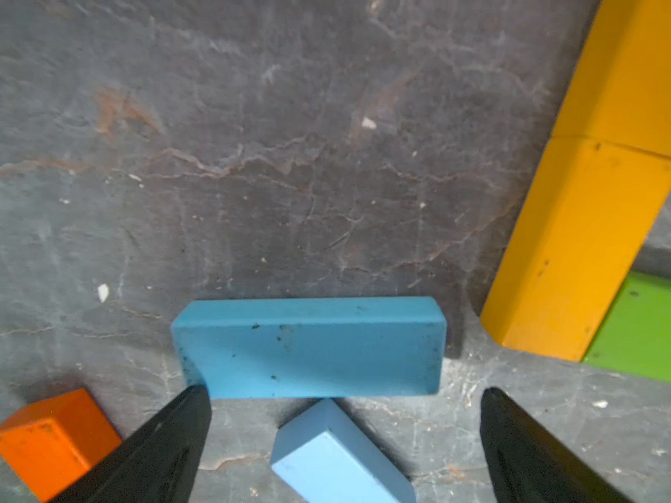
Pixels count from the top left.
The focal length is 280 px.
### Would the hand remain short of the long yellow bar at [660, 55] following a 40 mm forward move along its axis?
Nope

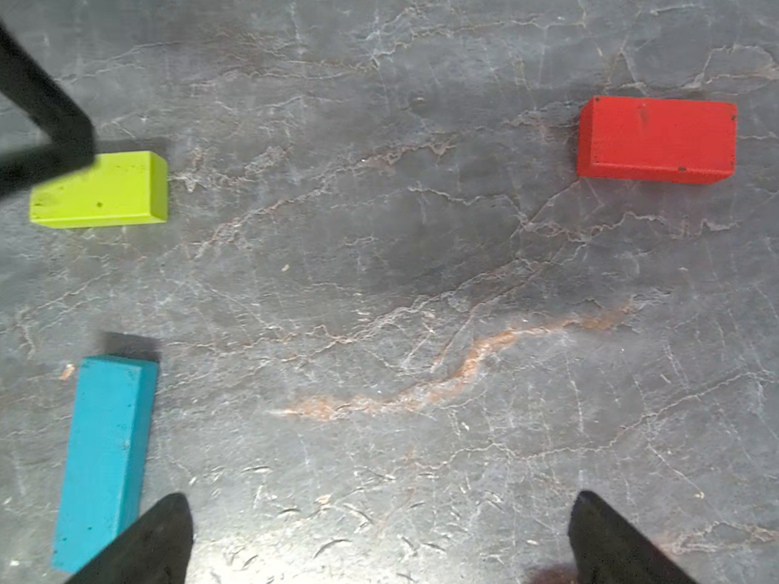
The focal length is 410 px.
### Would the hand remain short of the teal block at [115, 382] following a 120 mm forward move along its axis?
Nope

